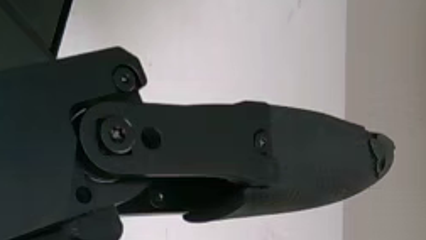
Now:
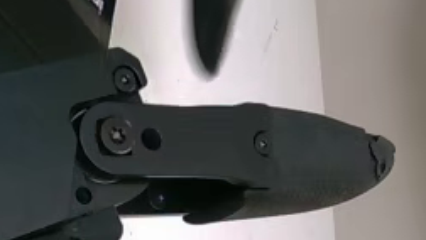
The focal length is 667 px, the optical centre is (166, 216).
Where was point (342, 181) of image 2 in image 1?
on the gripper
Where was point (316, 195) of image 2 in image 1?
on the gripper
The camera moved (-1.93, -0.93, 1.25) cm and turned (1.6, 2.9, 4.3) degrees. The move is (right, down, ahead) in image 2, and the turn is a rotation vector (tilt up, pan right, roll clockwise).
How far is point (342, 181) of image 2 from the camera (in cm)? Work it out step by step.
In image 1: it moves with the camera, so can't triangulate
Depth ≈ 11.1 cm
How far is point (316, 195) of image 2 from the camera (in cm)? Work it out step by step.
In image 1: it moves with the camera, so can't triangulate
Depth ≈ 10.9 cm
